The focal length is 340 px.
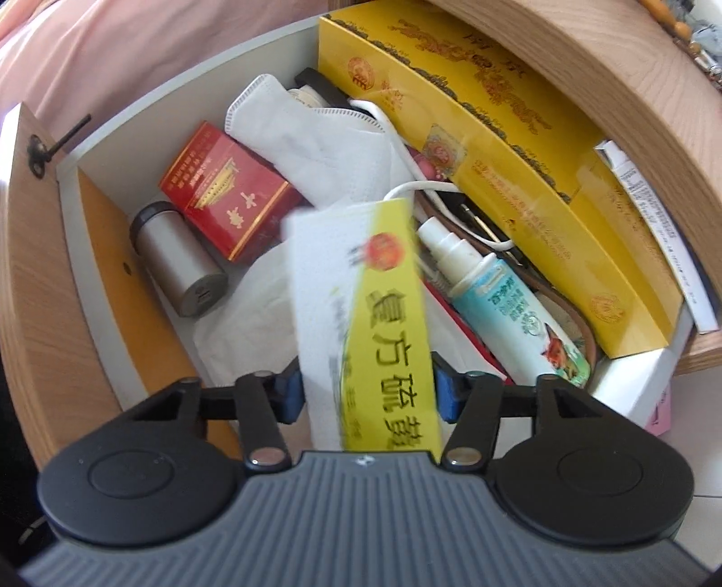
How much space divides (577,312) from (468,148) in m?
0.14

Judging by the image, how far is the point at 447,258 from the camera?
8.75 inches

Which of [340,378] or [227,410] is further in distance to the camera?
[340,378]

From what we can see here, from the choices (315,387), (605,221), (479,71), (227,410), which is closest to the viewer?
(227,410)

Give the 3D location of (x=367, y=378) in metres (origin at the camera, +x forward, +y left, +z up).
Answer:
(0.111, -0.001, -0.034)

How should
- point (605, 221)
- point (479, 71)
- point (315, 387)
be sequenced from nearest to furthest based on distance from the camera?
point (315, 387) → point (605, 221) → point (479, 71)

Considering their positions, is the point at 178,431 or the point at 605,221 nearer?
the point at 178,431

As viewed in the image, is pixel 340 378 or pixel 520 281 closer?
pixel 340 378

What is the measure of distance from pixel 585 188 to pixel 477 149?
0.254 feet

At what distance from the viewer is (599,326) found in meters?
0.21

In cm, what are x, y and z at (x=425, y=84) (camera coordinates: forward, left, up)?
(19.2, -3.9, 12.8)

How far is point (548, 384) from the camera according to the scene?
0.262 feet

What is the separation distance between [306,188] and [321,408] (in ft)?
0.51

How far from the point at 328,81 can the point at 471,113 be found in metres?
0.13

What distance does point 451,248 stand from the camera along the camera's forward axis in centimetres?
22.3

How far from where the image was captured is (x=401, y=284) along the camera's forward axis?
115mm

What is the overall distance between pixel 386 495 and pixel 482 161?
207 mm

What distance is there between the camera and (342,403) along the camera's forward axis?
111 mm

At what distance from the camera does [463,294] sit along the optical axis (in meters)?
0.21

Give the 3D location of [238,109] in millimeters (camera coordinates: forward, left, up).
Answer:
(207, 92, 123)

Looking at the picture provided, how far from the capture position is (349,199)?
8.99 inches

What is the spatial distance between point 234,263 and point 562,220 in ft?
0.70

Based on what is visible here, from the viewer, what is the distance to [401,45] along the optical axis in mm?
203
